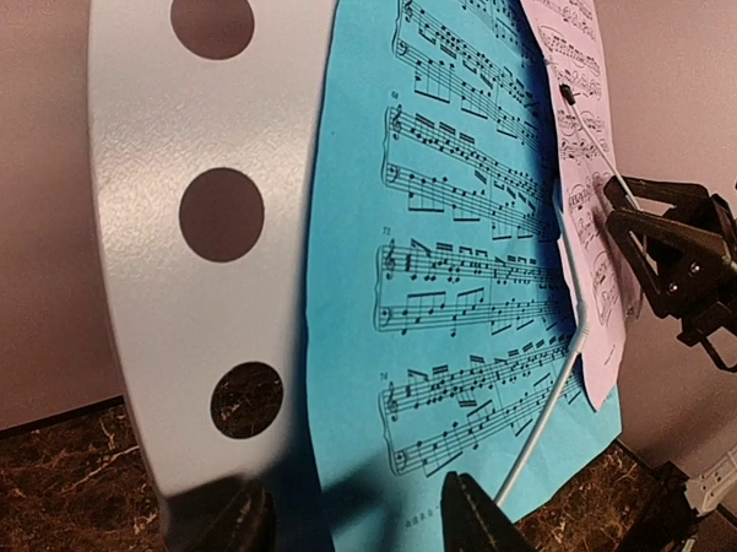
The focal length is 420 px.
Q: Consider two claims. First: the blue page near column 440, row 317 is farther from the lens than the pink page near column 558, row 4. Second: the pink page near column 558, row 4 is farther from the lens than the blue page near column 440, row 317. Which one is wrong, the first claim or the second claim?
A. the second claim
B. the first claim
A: B
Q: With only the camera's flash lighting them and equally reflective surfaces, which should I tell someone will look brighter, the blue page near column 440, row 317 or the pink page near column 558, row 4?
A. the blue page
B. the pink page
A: A
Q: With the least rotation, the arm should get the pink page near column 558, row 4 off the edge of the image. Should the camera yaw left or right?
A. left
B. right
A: A
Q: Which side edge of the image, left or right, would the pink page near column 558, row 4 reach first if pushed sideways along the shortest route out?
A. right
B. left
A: A
